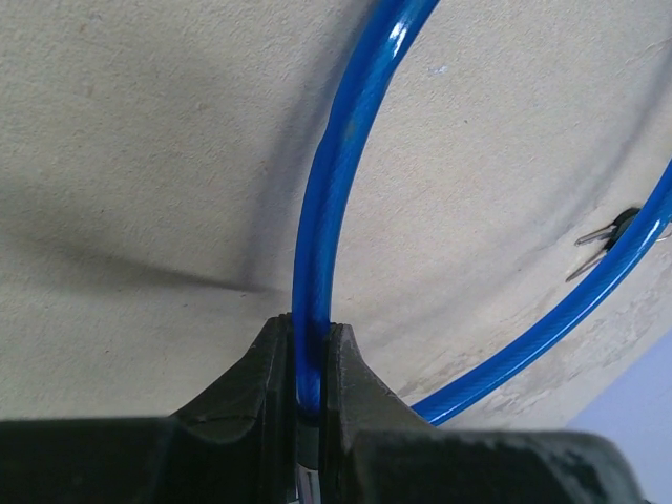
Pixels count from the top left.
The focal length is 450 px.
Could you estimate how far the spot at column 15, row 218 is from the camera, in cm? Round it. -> About 10 centimeters
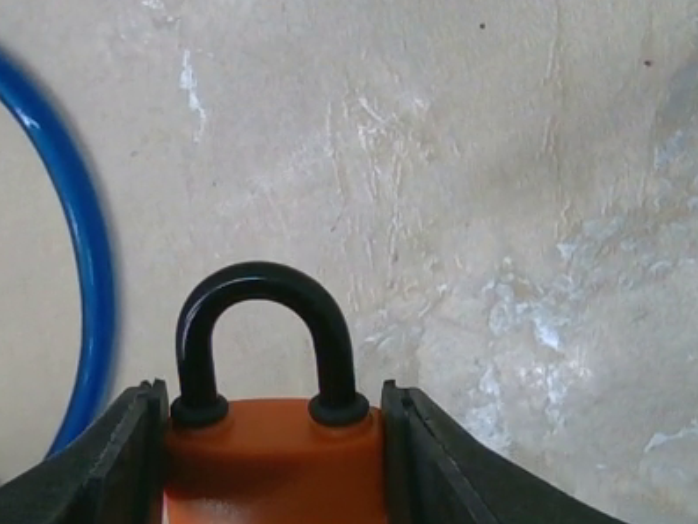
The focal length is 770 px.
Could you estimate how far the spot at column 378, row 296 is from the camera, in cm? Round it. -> About 25 centimeters
